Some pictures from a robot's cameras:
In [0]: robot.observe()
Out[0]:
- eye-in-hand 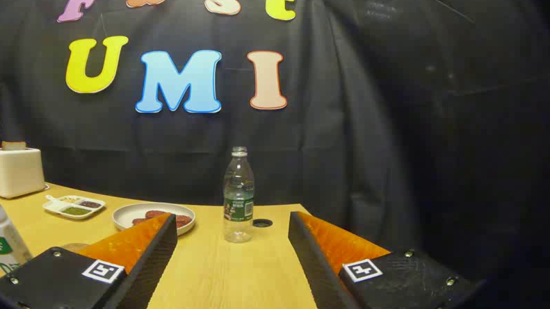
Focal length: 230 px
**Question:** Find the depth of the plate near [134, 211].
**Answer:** The plate near [134, 211] is at a depth of 0.487 meters.

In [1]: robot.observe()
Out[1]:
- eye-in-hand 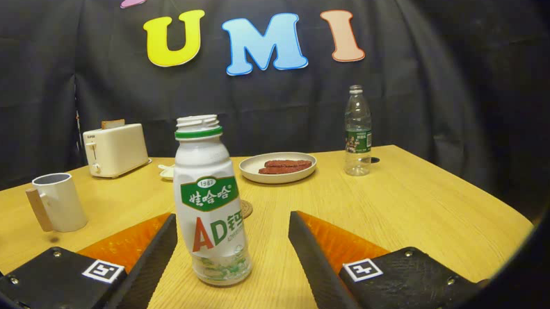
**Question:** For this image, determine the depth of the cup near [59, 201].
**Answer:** The camera's distance to the cup near [59, 201] comes out to 0.245 meters.

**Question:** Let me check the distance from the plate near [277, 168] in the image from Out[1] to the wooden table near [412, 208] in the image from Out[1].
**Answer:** Between the plate near [277, 168] in the image from Out[1] and the wooden table near [412, 208] in the image from Out[1], the distance is 0.348 meters.

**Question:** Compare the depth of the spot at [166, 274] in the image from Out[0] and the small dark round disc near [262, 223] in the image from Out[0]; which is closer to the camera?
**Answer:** Weighing the spot at [166, 274] in the image from Out[0] against the small dark round disc near [262, 223] in the image from Out[0] for camera distance, the nearer is the spot at [166, 274] in the image from Out[0].

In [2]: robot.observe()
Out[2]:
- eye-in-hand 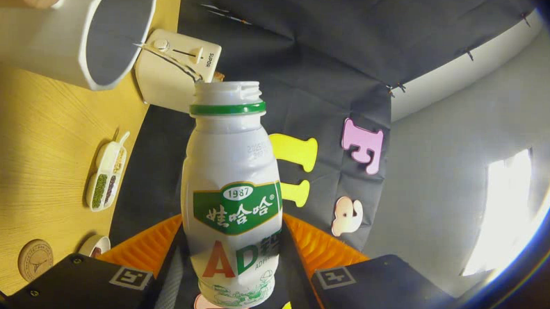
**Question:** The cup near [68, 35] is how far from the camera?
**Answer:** The cup near [68, 35] is at a depth of 0.063 meters.

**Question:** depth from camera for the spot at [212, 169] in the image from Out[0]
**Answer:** The z-distance from the camera to the spot at [212, 169] in the image from Out[0] is 0.853 meters.

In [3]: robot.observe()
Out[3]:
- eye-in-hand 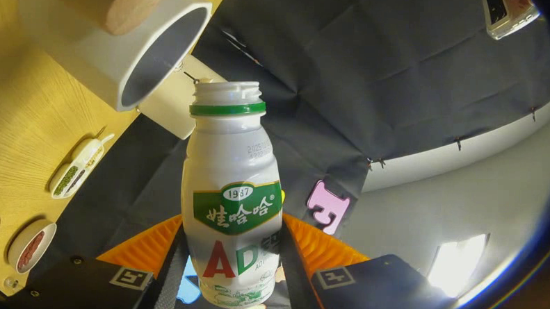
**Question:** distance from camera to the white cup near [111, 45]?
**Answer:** Relative to the camera, the white cup near [111, 45] sits at a depth of 0.088 meters.

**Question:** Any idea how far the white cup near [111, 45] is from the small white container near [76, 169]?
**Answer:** The real-world distance between the white cup near [111, 45] and the small white container near [76, 169] is approximately 0.412 meters.

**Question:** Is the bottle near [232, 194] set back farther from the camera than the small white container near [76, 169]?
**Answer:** No.

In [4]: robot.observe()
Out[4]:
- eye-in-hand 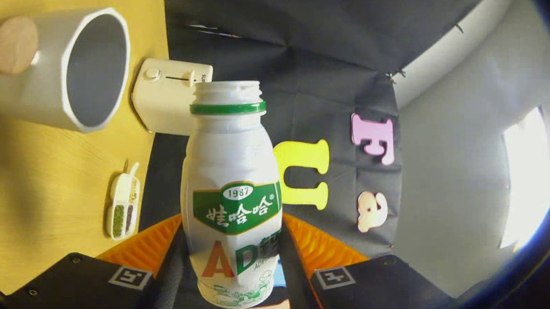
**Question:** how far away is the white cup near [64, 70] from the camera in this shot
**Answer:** The distance between the lens and the white cup near [64, 70] is 0.077 meters.

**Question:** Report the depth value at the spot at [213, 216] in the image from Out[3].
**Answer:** The camera's distance to the spot at [213, 216] in the image from Out[3] comes out to 0.104 meters.

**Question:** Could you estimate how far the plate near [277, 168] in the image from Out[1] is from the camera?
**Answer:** Judging by eye, the plate near [277, 168] in the image from Out[1] is 0.580 meters from the camera.

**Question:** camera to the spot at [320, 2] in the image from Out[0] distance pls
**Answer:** The distance from the camera to the spot at [320, 2] in the image from Out[0] is 0.916 meters.

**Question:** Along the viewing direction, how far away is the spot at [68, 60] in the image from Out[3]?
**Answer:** Judging by eye, the spot at [68, 60] in the image from Out[3] is 0.089 meters from the camera.

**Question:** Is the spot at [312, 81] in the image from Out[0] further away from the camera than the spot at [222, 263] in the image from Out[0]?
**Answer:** Yes.

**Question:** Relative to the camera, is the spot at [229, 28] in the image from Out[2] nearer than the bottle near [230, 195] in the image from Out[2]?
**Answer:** No.

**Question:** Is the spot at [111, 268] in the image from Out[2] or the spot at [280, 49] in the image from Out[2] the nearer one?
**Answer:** When the spot at [111, 268] in the image from Out[2] and the spot at [280, 49] in the image from Out[2] are compared by distance to the camera, the closer is the spot at [111, 268] in the image from Out[2].

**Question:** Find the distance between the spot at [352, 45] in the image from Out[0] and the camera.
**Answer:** The range from the camera to the spot at [352, 45] in the image from Out[0] is 0.865 meters.

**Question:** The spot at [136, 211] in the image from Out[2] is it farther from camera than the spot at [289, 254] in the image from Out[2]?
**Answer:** Yes.

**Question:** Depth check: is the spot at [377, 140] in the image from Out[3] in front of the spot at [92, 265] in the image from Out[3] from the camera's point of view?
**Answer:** No.

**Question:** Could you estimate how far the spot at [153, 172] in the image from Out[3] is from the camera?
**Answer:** Measured from the camera, the spot at [153, 172] in the image from Out[3] is 0.764 meters away.

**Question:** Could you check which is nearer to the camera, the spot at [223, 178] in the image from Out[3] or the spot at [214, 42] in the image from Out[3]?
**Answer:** Between the spot at [214, 42] in the image from Out[3] and the spot at [223, 178] in the image from Out[3], the nearer to the camera turns out to be the spot at [223, 178] in the image from Out[3].

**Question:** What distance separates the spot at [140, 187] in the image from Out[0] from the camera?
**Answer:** The range from the camera to the spot at [140, 187] in the image from Out[0] is 0.791 meters.

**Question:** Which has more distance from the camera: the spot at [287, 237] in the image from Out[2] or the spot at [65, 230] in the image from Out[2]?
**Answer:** When the spot at [65, 230] in the image from Out[2] and the spot at [287, 237] in the image from Out[2] are compared by camera distance, the farther is the spot at [65, 230] in the image from Out[2].

